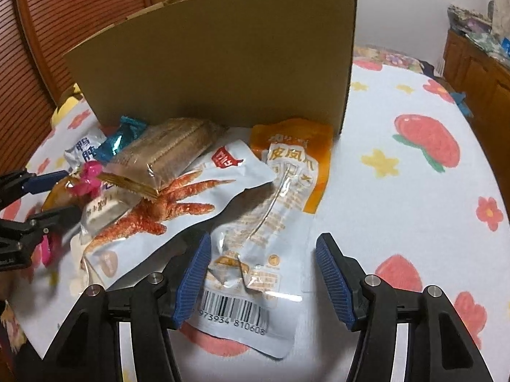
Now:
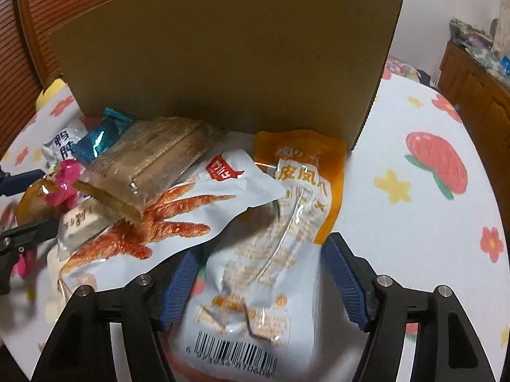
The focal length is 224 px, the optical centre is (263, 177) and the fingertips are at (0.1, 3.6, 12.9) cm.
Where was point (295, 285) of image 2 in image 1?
[286, 248]
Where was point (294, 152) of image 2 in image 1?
[284, 137]
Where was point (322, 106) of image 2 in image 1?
[305, 96]
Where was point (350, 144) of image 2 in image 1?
[337, 128]
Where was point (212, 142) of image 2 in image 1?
[215, 138]
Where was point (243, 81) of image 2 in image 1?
[236, 82]
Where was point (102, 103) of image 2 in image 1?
[117, 111]
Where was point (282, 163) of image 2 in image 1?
[273, 147]
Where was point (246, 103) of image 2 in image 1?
[241, 101]
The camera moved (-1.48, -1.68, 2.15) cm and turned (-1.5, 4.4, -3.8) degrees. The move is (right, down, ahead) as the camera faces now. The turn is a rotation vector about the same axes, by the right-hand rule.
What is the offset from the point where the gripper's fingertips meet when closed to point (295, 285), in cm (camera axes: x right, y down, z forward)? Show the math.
Match in image 1: (286, 248)
Lens distortion: too large to triangulate
Estimated depth ≈ 10.5 cm
Right of the camera ≈ 1.6 cm
Down from the camera ≈ 5.6 cm
Offset = (right, down, depth) - fingertips = (1.6, 5.6, 10.5) - (0.1, 3.6, 12.9) = (1.5, 2.0, -2.4) cm
Between the fingers? maybe
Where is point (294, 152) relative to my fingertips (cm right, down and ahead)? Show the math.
Match in image 1: (284, 137)
Lens distortion: small
With the camera's turn undone = (284, 137) rotated by (1.5, -4.4, 3.8) degrees = (270, 132)
Disparity in x = 270 - 294 = -24 px
Pixels from centre = 270 - 263 = 7 px
Depth = (focal length · move right - pixels from centre · move ahead) / disparity = (224 · (-1.48) - 7 · 2.15) / (-24) = (-331.52 - 15.05) / (-24) = -346.57 / (-24) = 14.4 cm
Right of the camera = (x - centre x) · depth / focal length = (294 - 263) · 14.4 / 224 = 2.0 cm
Down from the camera = (y - centre y) · depth / focal length = (152 - 177) · 14.4 / 224 = -1.6 cm
Offset = (right, down, depth) - fingertips = (2.0, -1.6, 14.4) - (0.1, 3.6, 12.9) = (1.9, -5.2, 1.5) cm
Between the fingers? no
